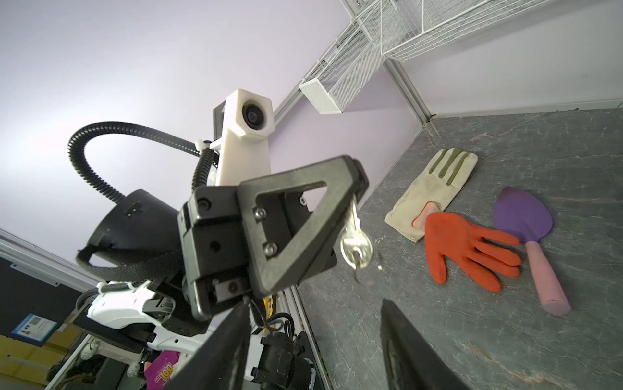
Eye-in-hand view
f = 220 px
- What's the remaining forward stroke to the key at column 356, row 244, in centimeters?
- approx. 2.2 cm
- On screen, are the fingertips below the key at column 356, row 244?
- yes
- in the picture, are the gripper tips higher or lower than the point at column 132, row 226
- lower
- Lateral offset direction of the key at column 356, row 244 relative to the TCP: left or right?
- right
